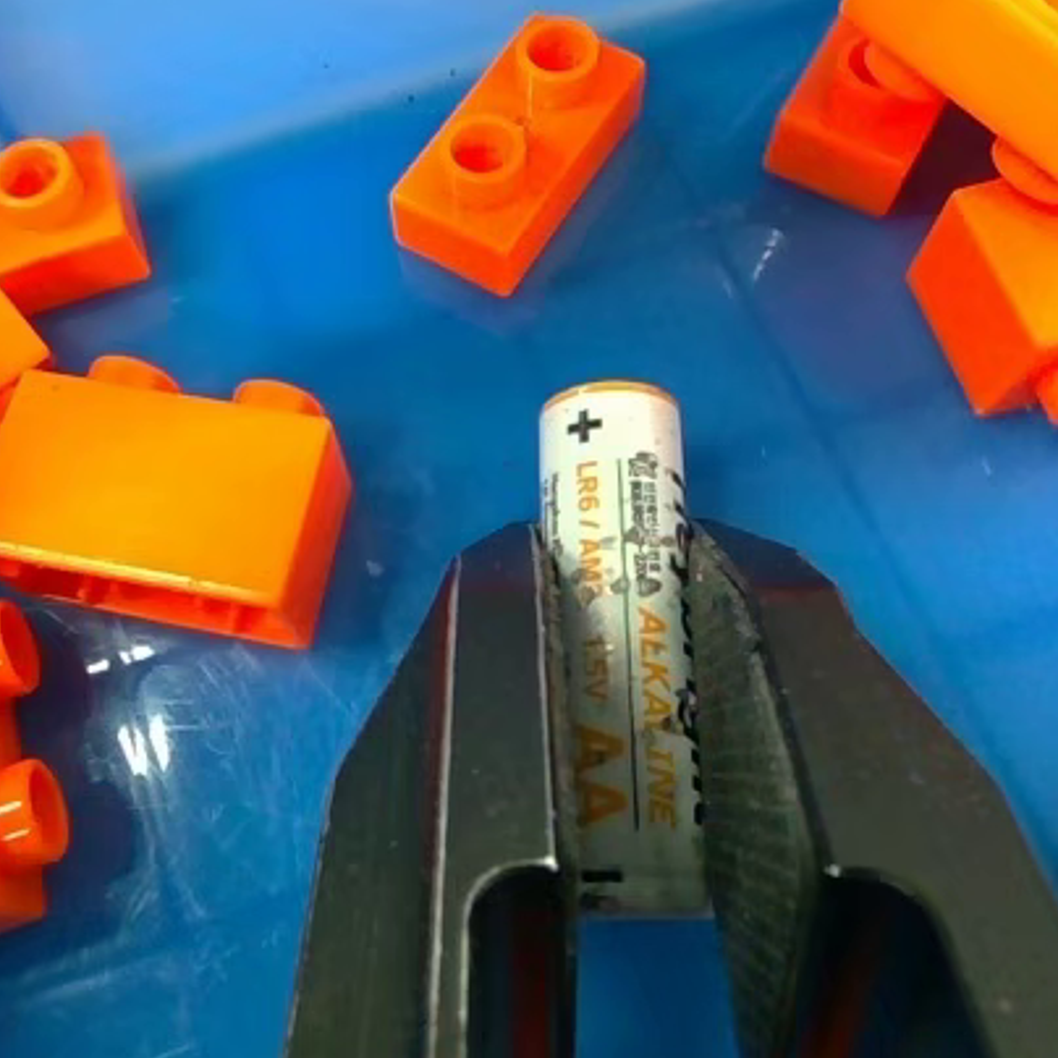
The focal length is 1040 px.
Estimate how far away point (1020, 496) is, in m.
0.118
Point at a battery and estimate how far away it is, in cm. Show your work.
Location: (627, 619)
Edge pixels: (603, 382), (638, 918)
Size in pixels = √((638 - 603)² + (918 - 382)²) = 537 px
True size ≈ 4.9 cm
Depth = focal length · true size / size in pixels = 1040 · 4.9 / 537 = 9.5 cm
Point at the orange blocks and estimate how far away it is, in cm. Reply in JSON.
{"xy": [161, 504], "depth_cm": 10.5}
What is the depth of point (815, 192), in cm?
13.5
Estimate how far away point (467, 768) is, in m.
0.065
